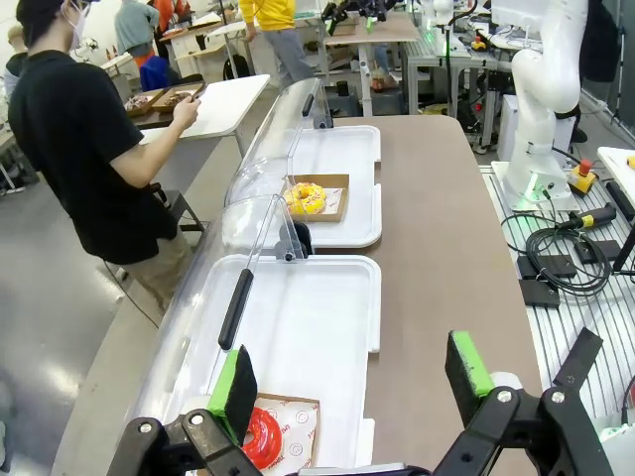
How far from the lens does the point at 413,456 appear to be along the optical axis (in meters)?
0.39

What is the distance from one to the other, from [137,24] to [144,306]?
8.374 ft

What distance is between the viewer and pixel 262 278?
0.62m

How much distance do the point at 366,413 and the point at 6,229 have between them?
12.978ft

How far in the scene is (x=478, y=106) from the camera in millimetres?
2215

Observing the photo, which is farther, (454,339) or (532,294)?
(532,294)

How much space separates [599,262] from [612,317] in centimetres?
15.6

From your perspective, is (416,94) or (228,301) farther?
(416,94)

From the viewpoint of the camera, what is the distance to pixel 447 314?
0.53 metres

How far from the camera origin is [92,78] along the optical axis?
0.60m

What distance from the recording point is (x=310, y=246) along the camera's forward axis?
24.58 inches

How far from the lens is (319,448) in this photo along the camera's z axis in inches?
16.00

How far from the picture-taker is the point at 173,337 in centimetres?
38.9

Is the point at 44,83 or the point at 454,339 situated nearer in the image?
the point at 454,339

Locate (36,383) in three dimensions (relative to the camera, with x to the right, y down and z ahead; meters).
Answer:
(-1.592, 0.798, 1.477)

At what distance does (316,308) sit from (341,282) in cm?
6.6

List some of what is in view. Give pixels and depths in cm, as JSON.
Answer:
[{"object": "arm bases", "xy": [551, 267], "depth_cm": 70.8}, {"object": "red donut", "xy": [263, 436], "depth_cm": 39.9}]

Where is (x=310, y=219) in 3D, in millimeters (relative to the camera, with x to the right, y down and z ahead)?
(-13, -45, 699)
